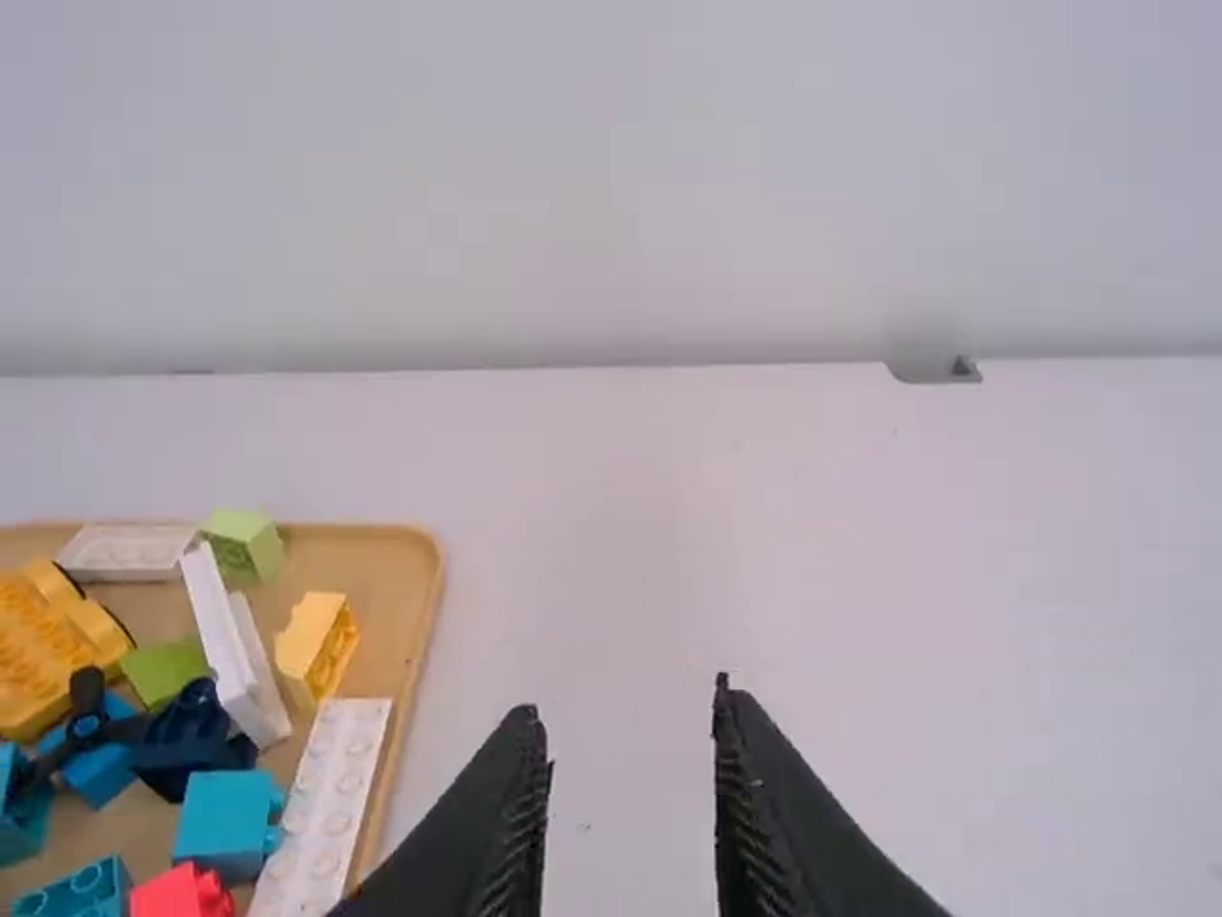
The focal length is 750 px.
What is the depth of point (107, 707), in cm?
30.8
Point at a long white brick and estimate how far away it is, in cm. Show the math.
Location: (331, 803)
Endpoints: (288, 798), (363, 821)
Size in the image = sqrt((363 - 288)**2 + (821 - 798)**2) = 78 px
Real size ~ 3.2 cm
Distance = focal length * real size / size in the image = 750 * 3.2 / 78 = 30.8 cm
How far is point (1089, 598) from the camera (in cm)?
38.8
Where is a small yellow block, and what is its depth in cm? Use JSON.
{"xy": [317, 648], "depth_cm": 32.3}
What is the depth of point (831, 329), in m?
0.582
